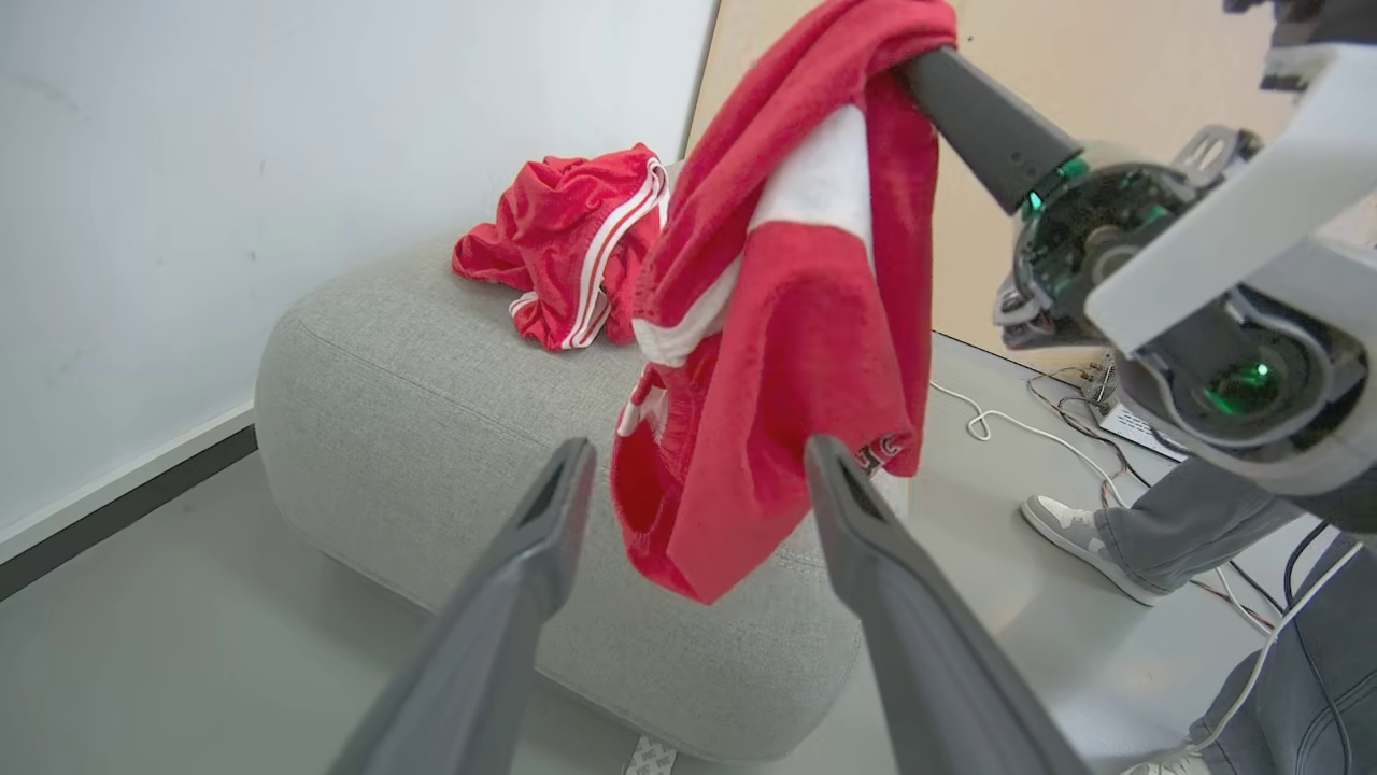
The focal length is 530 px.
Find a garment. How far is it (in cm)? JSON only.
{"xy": [562, 249], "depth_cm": 38.5}
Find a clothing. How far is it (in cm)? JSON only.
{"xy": [1207, 512], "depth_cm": 76.2}
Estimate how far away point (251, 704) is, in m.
0.468
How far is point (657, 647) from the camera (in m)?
0.376
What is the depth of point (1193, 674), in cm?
79.4
